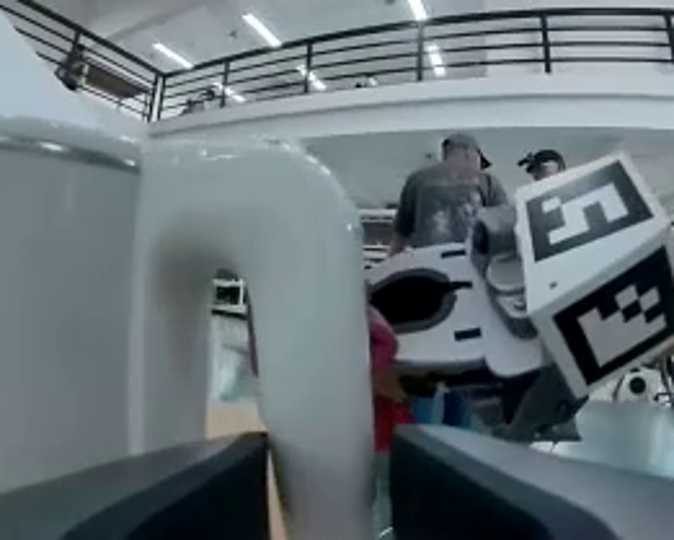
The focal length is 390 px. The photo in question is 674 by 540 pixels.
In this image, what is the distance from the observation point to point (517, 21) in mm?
3586

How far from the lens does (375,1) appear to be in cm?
604.0

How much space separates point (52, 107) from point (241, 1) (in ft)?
16.144

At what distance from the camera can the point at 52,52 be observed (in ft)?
13.734

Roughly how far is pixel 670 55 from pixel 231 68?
19.340 feet

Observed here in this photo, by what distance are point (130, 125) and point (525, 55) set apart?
5368 mm

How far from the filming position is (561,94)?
125.58 inches

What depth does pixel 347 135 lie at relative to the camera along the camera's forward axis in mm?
4241

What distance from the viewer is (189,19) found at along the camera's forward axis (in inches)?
254.15

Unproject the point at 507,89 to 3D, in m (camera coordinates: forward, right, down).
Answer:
(3.374, 1.660, -1.728)

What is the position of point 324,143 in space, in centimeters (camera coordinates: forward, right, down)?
(458.9, -15.5, -154.2)

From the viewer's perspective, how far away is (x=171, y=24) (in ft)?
21.601

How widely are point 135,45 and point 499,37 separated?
24.784ft

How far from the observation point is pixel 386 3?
610.4 cm

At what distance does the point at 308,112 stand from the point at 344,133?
0.527m

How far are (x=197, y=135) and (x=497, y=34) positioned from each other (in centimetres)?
405.5

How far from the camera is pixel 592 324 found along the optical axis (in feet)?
0.480

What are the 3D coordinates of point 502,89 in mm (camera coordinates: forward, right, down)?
(3390, 1612, -1732)
